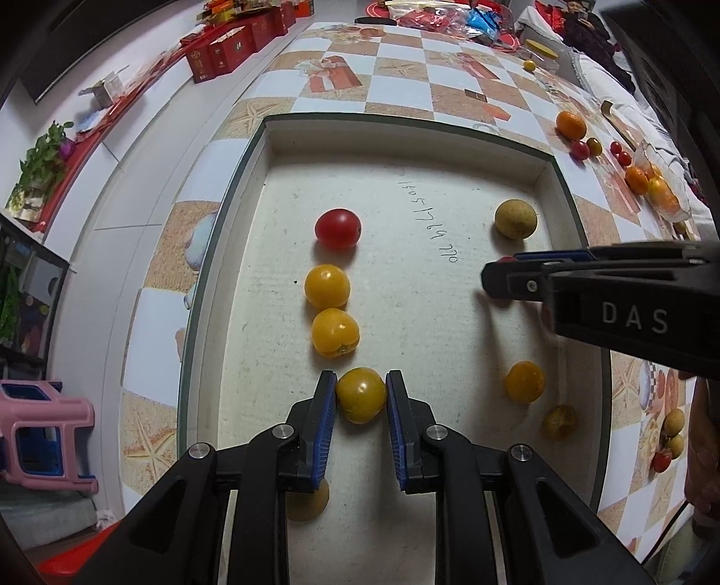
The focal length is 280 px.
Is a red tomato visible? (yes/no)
Yes

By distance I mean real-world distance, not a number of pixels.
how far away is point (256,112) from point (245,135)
Around 3.6 centimeters

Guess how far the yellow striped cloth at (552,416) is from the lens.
I can't tell, because I don't see any yellow striped cloth.

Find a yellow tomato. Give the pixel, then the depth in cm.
(361,394), 10.8 centimeters

